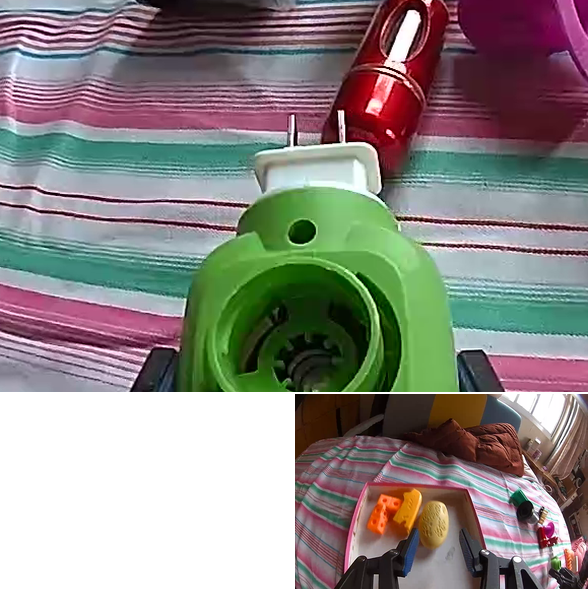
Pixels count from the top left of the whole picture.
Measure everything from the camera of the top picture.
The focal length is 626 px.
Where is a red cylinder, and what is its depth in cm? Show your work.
Location: (392, 67)
Endpoints: (356, 55), (429, 90)
Size in pixels = √((429 − 356)² + (90 − 55)²) = 81 px
Real size ≈ 2.4 cm
Depth = focal length × real size ÷ size in pixels = 626 × 2.4 ÷ 81 = 18.5 cm
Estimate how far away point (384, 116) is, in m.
0.17
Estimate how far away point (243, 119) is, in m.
0.21
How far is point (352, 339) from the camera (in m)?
0.10
